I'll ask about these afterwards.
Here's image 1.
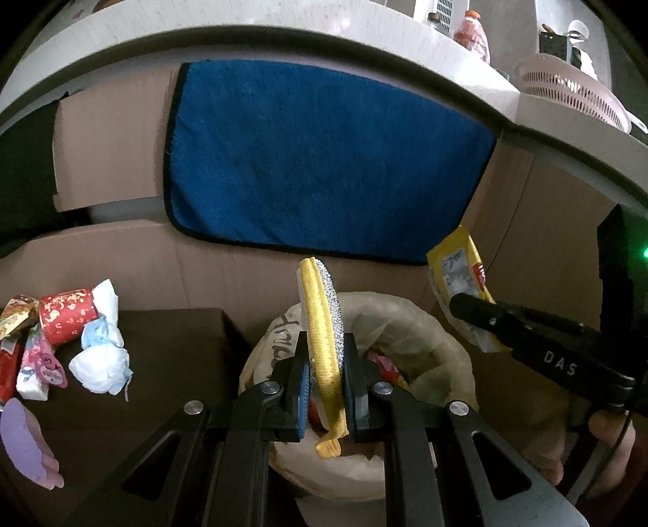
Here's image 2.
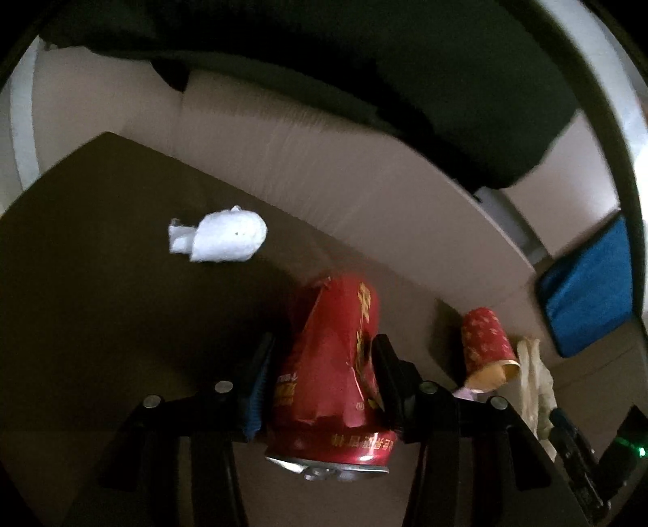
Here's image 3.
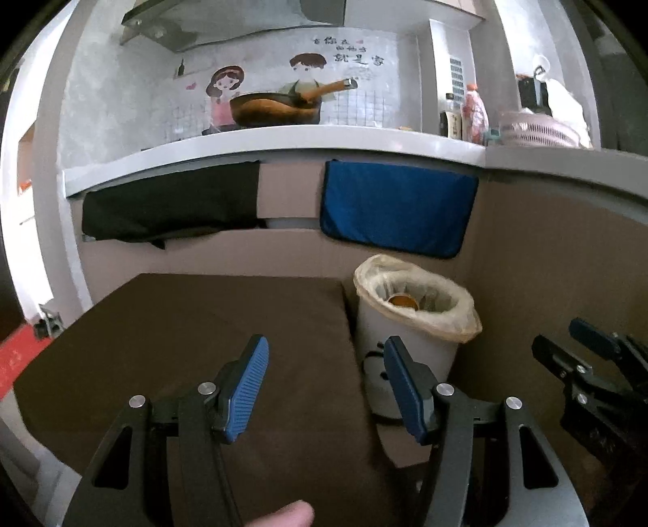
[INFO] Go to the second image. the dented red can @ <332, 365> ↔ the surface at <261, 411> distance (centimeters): 3.3
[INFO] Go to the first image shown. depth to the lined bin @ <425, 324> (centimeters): 28.7
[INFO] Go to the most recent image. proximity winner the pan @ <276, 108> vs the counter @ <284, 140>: counter
